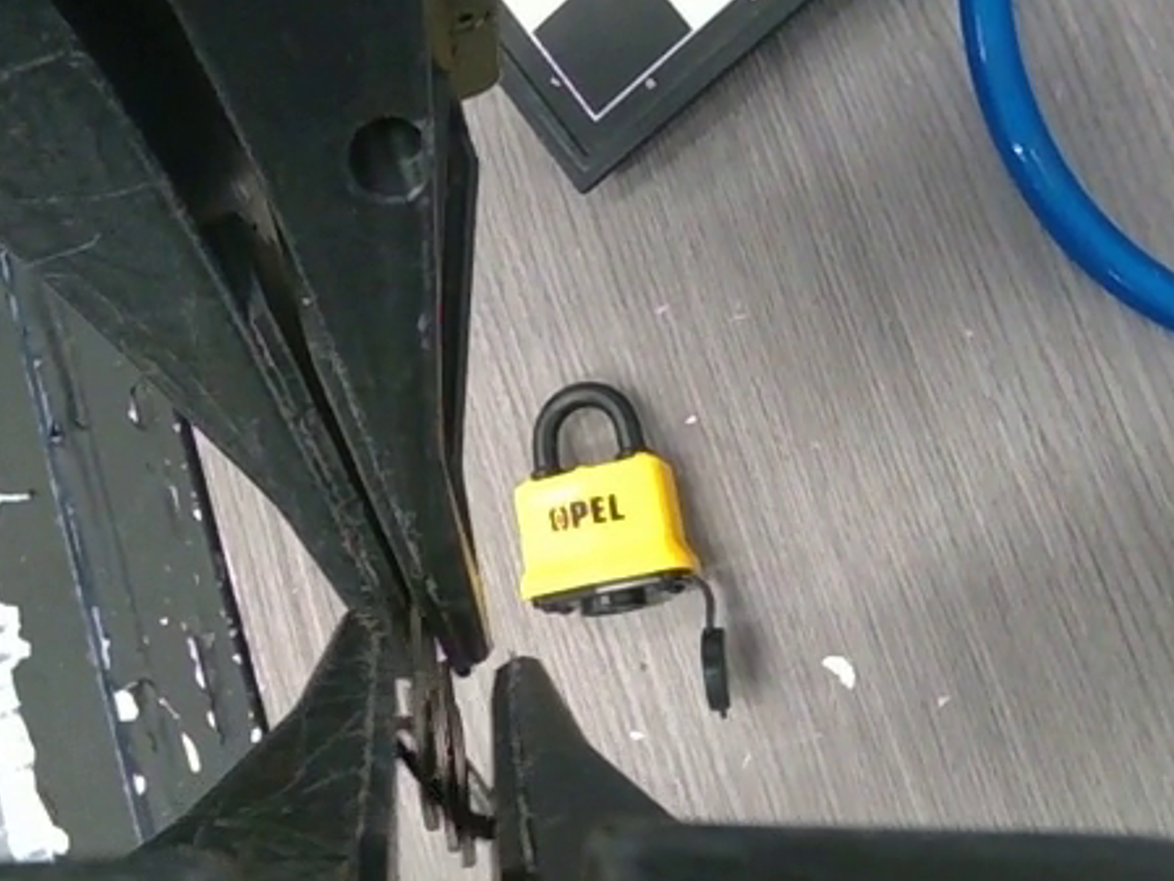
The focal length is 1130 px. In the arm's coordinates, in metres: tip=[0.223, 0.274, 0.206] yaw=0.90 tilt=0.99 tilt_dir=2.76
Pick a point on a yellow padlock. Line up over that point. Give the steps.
Yellow padlock: pixel (610, 560)
Going straight down, the gripper lands at: (724, 630)
Error right in the picture ≈ -0.031 m
Error up in the picture ≈ 0.019 m
Picture right, in the arm's axes = (cos(yaw), sin(yaw)) = (cos(0.90), sin(0.90)) = (0.622, 0.783)
Picture up, in the arm's axes = (-sin(yaw), cos(yaw)) = (-0.783, 0.622)
Move = error right * picture right + error up * picture up = -0.031 * (0.622, 0.783) + 0.019 * (-0.783, 0.622) = (-0.034, -0.012) m
Target = tip + move = (0.223, 0.274) + (-0.034, -0.012) = (0.189, 0.262) m
Distance to move = sqrt((-0.034)^2 + (-0.012)^2) = 0.036 m
Lined up already (within 0.02 m)? 0.036 >= 0.02, so no
